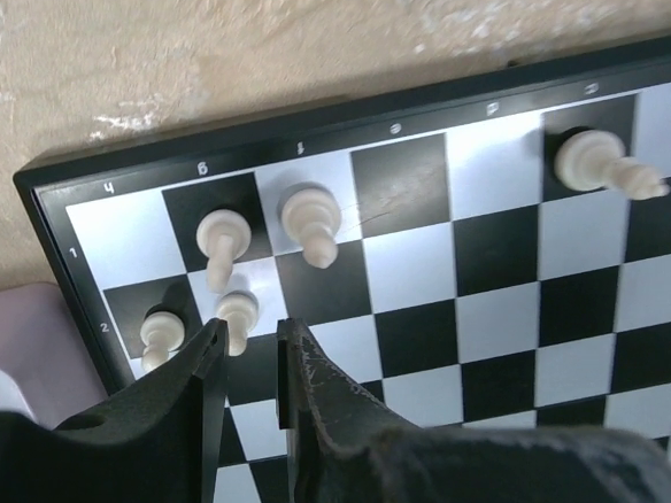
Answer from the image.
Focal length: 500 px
- Which way should I jog the tool to line it up with the chessboard seen at x=523, y=303, left or right?
- Right.
- is the gripper right of the small white pawn seen at x=594, y=165
Write 1 for yes and 0 for no.
- 0
- how far forward must the claw go to be level with the chessboard seen at x=523, y=303
- 0.028m.
- Report the distance the small white pawn seen at x=594, y=165 lies ahead of the fingertips along the gripper's heading.
- 0.040m.
